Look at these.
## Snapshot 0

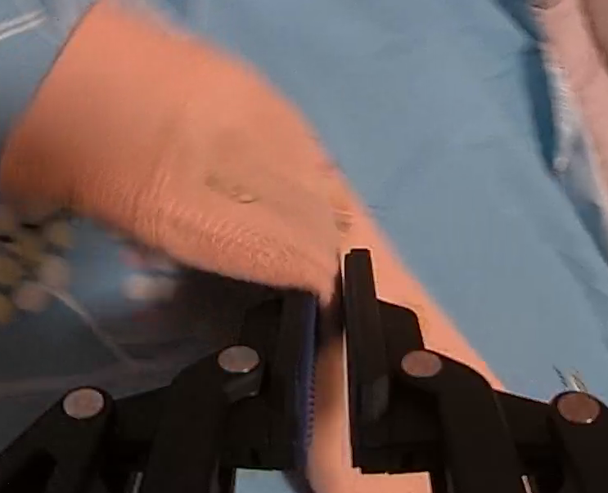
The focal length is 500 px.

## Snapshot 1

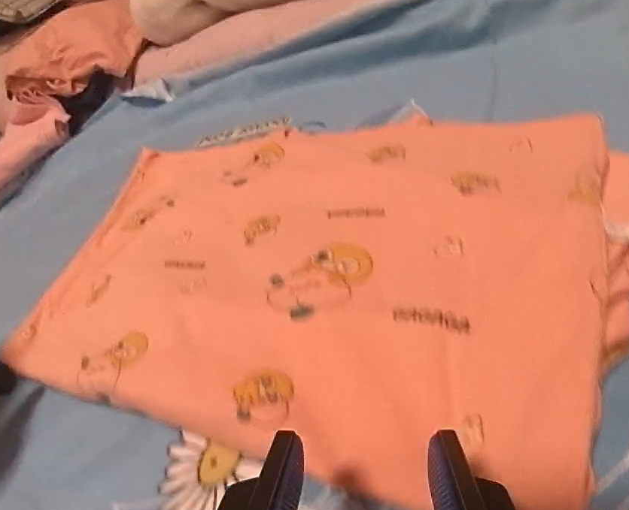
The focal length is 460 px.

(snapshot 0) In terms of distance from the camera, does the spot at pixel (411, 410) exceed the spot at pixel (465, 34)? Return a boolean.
False
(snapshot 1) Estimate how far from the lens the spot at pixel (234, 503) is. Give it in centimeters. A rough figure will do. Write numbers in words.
Eight centimetres.
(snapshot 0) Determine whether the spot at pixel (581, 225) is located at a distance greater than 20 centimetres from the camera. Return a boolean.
True
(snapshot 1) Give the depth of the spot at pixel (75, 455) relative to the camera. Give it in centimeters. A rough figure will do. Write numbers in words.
Twenty centimetres.
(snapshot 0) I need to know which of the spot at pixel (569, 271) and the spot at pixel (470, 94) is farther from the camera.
The spot at pixel (569, 271).
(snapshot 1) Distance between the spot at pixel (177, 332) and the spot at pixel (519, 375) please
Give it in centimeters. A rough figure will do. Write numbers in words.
Sixteen centimetres.
